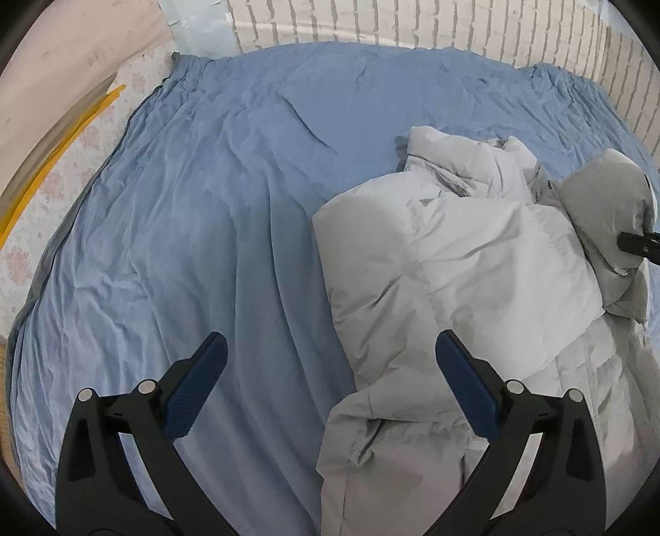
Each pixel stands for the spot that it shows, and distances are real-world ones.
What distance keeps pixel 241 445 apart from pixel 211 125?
0.58m

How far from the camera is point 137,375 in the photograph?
0.679 feet

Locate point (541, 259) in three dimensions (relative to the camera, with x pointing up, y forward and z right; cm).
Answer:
(0.7, 16.3, 18.3)

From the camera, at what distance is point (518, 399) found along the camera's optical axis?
0.175 ft

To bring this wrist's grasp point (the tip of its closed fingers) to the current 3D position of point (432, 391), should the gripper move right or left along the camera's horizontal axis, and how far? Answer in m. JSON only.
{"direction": "right", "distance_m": 0.066}

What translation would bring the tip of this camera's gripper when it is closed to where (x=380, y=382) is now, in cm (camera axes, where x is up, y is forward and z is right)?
(-4.5, 2.8, 3.4)

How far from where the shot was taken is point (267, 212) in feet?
1.01

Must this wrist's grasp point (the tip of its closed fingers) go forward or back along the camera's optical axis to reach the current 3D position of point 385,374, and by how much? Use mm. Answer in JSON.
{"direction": "forward", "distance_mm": 35}

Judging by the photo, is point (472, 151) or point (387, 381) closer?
point (387, 381)

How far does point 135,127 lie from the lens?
469 millimetres

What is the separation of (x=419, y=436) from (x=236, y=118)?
59.3 centimetres

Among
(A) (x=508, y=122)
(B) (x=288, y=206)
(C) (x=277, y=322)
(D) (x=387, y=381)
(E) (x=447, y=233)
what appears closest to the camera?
(D) (x=387, y=381)

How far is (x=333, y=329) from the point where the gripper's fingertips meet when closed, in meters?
0.10

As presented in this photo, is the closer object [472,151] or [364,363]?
[364,363]

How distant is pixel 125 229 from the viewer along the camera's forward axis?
321 millimetres

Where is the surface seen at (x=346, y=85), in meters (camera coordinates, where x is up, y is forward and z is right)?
(0.426, 0.483, 0.037)

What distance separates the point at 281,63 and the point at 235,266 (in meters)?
0.72

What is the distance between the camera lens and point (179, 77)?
0.59 meters

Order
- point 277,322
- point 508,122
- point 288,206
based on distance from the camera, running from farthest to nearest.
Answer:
point 508,122 → point 288,206 → point 277,322

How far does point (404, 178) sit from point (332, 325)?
177mm

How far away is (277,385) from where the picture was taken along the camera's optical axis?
0.21 m

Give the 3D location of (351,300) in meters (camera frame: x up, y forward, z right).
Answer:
(-0.027, 0.204, 0.017)

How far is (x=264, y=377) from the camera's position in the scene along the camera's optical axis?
0.21 m

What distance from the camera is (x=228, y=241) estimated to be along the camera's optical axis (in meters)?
0.29

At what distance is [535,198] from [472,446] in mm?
324

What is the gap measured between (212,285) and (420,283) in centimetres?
21.6

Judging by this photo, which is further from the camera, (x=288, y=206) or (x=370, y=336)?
(x=288, y=206)
